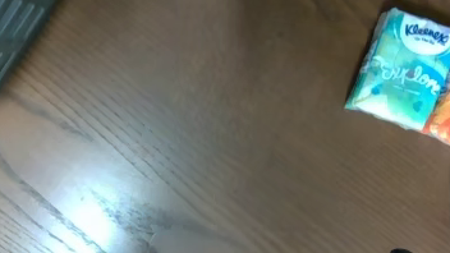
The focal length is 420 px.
Is the measured width of the teal packet at (416, 45) above 2 centimeters? Answer yes or no.
yes
Picture the camera frozen in place: which way must the teal packet at (416, 45) move to reach the horizontal centre of the image?
left
